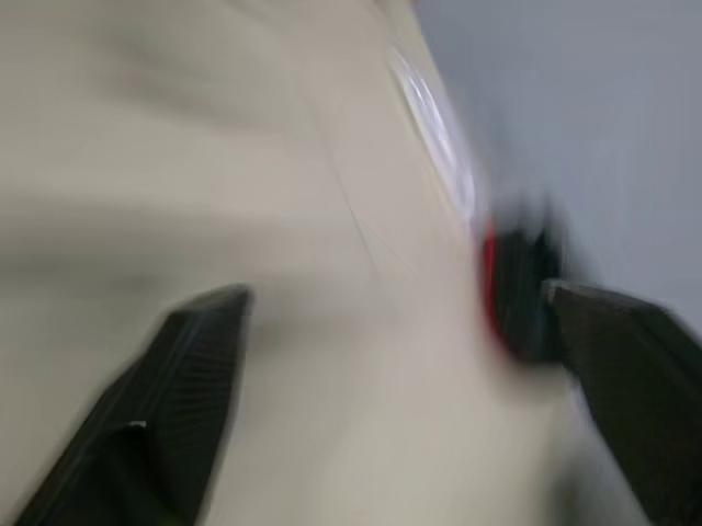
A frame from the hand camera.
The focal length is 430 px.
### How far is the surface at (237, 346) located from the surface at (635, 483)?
About 7.5 cm.

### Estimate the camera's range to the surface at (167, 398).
About 6.1 cm.

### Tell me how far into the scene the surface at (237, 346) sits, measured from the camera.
About 8.9 cm.

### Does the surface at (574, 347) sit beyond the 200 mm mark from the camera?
No.

